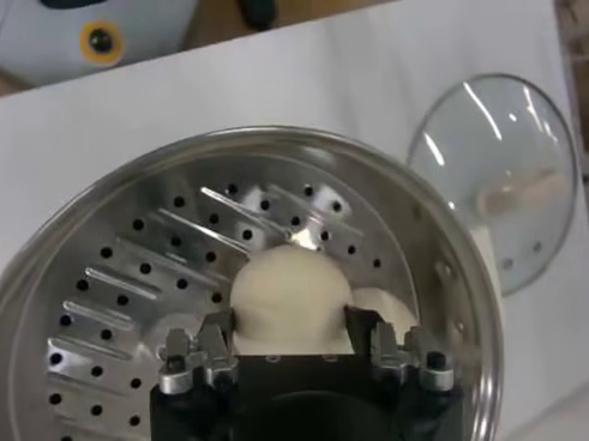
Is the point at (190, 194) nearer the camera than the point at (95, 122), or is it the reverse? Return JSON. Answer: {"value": "point at (190, 194)"}
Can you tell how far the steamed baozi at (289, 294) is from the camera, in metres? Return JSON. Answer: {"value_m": 0.223}
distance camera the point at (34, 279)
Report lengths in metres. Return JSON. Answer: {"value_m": 0.206}
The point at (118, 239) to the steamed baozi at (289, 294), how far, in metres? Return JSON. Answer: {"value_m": 0.107}
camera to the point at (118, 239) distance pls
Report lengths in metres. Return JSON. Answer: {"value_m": 0.229}
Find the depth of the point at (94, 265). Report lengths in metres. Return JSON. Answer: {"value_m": 0.225}
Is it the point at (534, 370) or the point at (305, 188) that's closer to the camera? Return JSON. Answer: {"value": "point at (305, 188)"}
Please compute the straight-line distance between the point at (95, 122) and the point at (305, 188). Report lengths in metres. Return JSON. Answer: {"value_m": 0.217}
